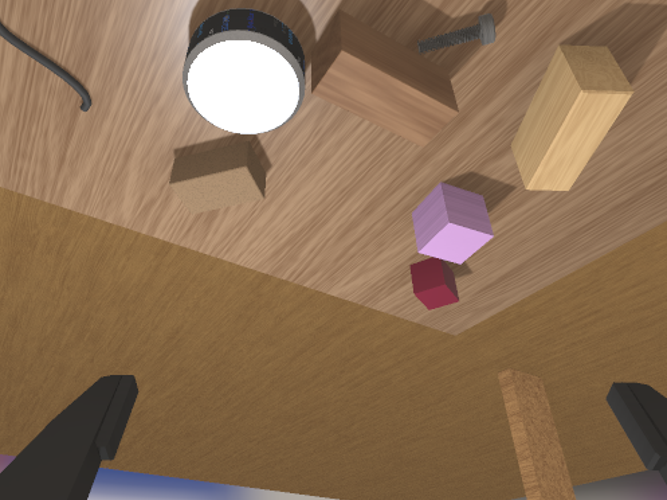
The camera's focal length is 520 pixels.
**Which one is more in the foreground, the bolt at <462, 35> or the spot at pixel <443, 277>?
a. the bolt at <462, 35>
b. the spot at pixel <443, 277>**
a

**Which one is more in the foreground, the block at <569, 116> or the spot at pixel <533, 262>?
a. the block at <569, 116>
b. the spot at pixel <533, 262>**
a

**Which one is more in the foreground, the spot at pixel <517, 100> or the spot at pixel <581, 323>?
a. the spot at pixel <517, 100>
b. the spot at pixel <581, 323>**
a

